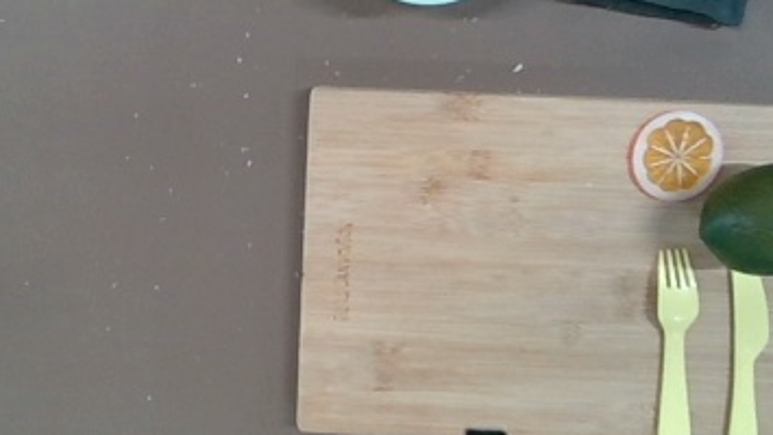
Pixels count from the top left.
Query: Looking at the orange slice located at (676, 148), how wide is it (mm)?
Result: About 57 millimeters across.
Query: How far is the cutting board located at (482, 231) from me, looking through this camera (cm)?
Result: Around 54.6 centimeters.
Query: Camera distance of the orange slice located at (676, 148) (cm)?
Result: Maybe 52.7 centimeters.
